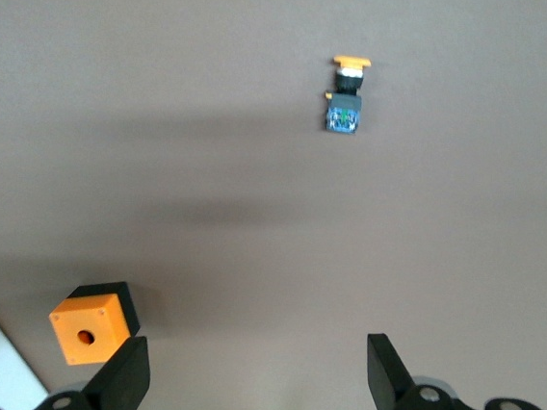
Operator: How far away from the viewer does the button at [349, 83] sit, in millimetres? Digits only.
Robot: 386
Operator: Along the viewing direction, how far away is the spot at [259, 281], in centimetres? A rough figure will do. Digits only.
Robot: 49
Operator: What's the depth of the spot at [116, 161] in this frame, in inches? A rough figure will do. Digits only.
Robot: 18
